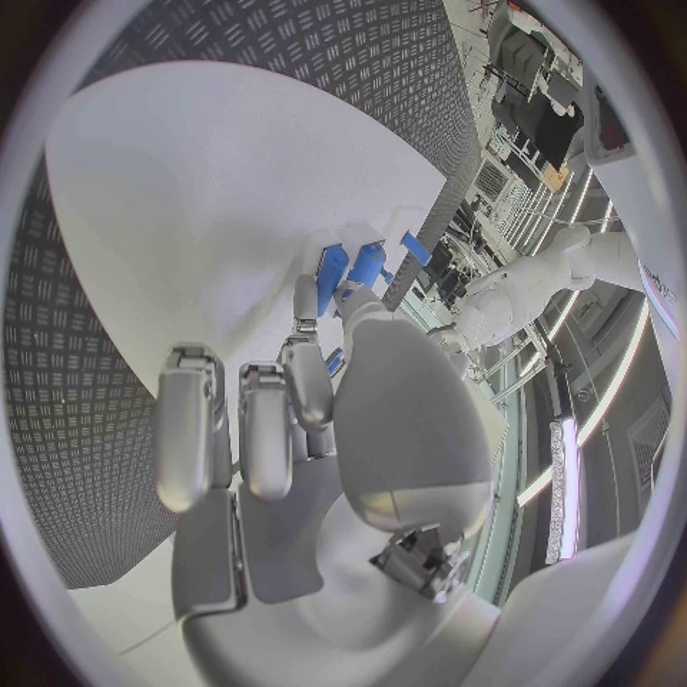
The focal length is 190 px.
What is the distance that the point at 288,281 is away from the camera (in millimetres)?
122

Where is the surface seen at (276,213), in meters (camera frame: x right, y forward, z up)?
(-0.030, 0.083, 0.051)

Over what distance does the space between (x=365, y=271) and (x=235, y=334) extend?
10.2cm

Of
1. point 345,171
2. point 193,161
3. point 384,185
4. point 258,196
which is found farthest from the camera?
point 384,185

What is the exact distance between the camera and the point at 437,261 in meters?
1.602

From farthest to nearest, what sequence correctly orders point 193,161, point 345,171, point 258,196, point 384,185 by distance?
point 384,185
point 345,171
point 258,196
point 193,161

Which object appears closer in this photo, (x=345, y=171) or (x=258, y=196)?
(x=258, y=196)

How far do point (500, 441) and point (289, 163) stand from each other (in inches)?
69.22

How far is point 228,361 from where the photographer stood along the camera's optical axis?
0.396ft

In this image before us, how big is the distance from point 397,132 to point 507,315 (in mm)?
324

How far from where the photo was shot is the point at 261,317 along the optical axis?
0.400 ft

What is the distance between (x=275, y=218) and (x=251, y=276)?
2.9cm

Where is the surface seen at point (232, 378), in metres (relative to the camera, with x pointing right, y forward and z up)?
(-0.083, 0.136, -0.023)

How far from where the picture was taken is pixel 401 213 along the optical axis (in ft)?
0.620

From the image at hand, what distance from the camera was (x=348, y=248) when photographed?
133 millimetres

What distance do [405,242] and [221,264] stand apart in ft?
0.730

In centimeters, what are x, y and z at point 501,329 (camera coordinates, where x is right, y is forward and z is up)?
(30.3, 27.9, 1.8)

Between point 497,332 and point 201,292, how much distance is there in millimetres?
418

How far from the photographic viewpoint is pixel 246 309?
107 mm

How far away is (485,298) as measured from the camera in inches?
11.47

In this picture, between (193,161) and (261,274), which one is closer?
(193,161)

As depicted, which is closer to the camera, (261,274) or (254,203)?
(254,203)

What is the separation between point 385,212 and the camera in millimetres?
161
